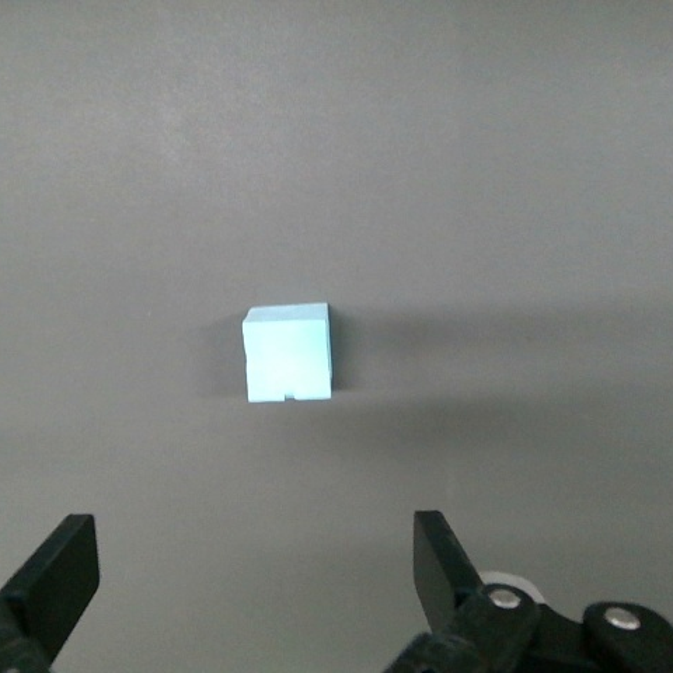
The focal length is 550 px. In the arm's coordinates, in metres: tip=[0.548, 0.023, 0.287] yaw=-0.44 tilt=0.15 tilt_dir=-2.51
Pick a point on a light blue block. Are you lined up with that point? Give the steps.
Light blue block: pixel (285, 337)
Spot straight below the gripper: (299, 363)
Offset right in the image: about -0.010 m
Offset up in the image: about 0.019 m
Image right, in the arm's axes = (cos(yaw), sin(yaw)) = (cos(-0.44), sin(-0.44)) = (0.905, -0.426)
Image up, in the arm's axes = (-sin(yaw), cos(yaw)) = (0.426, 0.905)
Move = offset right * image right + offset up * image up = -0.010 * (0.905, -0.426) + 0.019 * (0.426, 0.905) = (-0.001, 0.021) m
Target = tip + move = (0.548, 0.023) + (-0.001, 0.021) = (0.547, 0.044) m
Length of the move = sqrt((-0.001)^2 + 0.021^2) = 0.021 m
Lined up (within 0.02 m)? 0.021 >= 0.02, so no
